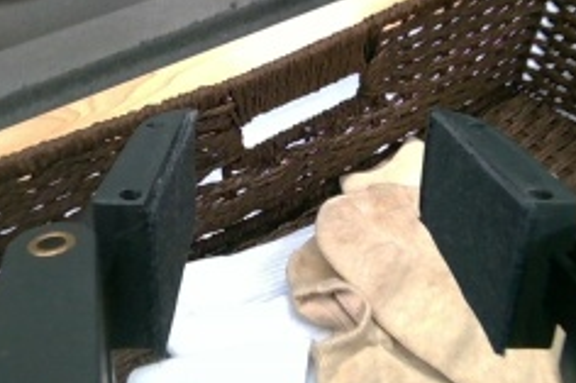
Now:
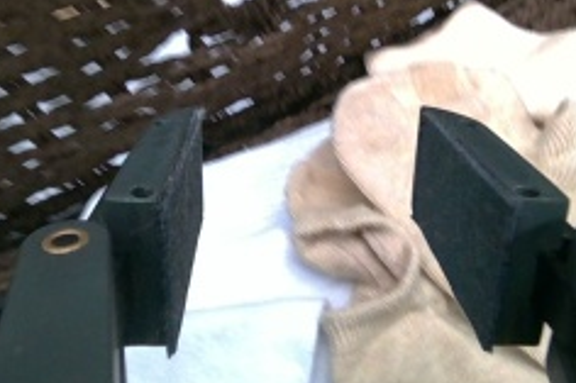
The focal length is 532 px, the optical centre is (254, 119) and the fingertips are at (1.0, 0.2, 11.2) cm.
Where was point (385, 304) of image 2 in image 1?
[349, 338]
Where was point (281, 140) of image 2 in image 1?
[282, 238]
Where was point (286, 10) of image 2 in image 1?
[285, 151]
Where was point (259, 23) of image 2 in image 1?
[267, 160]
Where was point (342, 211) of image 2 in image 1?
[322, 281]
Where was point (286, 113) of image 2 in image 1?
[286, 219]
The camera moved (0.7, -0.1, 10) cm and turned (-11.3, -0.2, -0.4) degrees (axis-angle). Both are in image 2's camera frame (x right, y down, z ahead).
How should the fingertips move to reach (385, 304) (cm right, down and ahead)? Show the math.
In image 1: (349, 338)
Lens distortion: small
Without the rotation = (349, 338) rotated by (11.3, 0.2, 0.4) degrees = (344, 224)
Parallax in y = 224 - 304 = -80 px
Pixels from centre = 224 - 119 = 105 px
Depth = (focal length × move down - pixels from centre × move ahead) / parallax = (532 × (-0.1) - 105 × 10) / (-80) = (-53.2 - 1050) / (-80) = -1103.2 / (-80) = 13.8 cm
Right of the camera = (x - centre x) × depth / focal length = (385 - 254) × 13.8 / 532 = 3.4 cm
Down from the camera = (y - centre y) × depth / focal length = (304 - 119) × 13.8 / 532 = 4.8 cm
From the fingertips = (right, down, depth) - fingertips = (3.4, 4.8, 13.8) - (1.0, 0.2, 11.2) = (2.4, 4.6, 2.6) cm
If I closed now, would that point be between the fingertips? no
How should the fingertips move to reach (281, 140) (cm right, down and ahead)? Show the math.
In image 1: (282, 238)
Lens distortion: small, but the parallax is too slight for a reliable depth
Depth ≈ 20.9 cm
Right of the camera = (x - centre x) × depth / focal length = (281 - 254) × 20.9 / 532 = 1.1 cm
Down from the camera = (y - centre y) × depth / focal length = (140 - 119) × 20.9 / 532 = 0.8 cm
From the fingertips = (right, down, depth) - fingertips = (1.1, 0.8, 20.9) - (1.0, 0.2, 11.2) = (0.1, 0.6, 9.7) cm
If I closed now, would that point be between the fingertips? no
